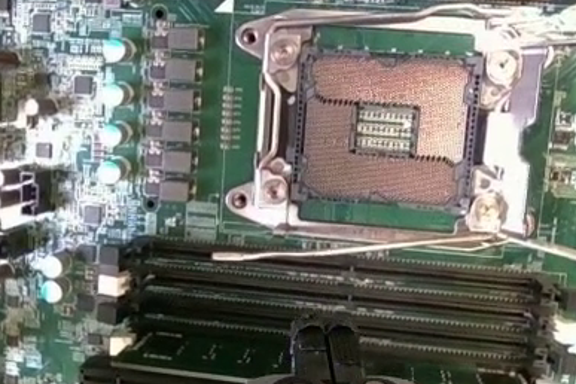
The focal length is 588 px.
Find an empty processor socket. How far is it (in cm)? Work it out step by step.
Pixel: (381, 130)
Edges: (296, 123), (473, 134)
Size in pixels = sqrt((473 - 296)^2 + (134 - 123)^2) = 177 px
Real size ≈ 5.8 cm
Distance = focal length * real size / size in pixels = 588 * 5.8 / 177 = 19.3 cm
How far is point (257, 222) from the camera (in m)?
0.203
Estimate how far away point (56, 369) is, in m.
0.220
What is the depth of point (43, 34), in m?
0.206
